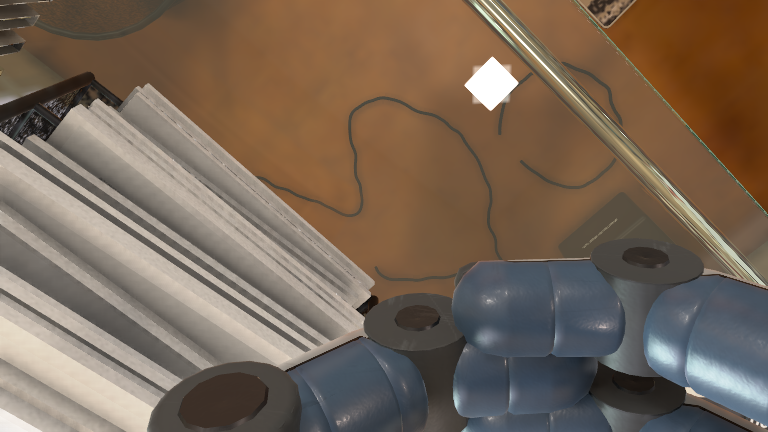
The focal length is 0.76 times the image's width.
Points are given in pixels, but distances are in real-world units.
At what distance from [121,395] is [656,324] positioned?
186mm

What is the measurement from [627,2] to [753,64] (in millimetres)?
284

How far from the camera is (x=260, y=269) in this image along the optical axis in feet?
1.117

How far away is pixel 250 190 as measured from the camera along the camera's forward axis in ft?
1.300

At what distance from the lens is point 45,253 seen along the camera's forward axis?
0.246 m

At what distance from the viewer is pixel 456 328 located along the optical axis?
0.095 m

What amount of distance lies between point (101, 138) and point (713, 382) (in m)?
0.308

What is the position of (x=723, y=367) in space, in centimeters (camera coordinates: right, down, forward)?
(4.4, 2.0, 7.5)

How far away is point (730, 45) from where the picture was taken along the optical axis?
1.103 metres

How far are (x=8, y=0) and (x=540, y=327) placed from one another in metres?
0.356

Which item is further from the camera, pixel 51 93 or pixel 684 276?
pixel 51 93

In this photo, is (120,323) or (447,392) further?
(120,323)

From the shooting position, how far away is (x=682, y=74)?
112.5cm

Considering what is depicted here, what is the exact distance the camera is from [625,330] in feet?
0.287

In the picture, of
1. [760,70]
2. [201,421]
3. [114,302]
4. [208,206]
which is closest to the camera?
[201,421]

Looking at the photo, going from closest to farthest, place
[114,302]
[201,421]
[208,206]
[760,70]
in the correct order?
[201,421], [114,302], [208,206], [760,70]

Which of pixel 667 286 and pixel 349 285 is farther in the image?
pixel 349 285

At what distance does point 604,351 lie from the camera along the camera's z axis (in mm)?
89

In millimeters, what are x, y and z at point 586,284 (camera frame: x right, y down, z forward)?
(30, 10, 87)

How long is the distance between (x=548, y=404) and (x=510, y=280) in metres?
0.022

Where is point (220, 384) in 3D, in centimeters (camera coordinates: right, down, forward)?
(-2.3, 2.4, 8.3)

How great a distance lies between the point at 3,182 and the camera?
0.246 meters

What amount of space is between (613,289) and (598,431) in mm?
25
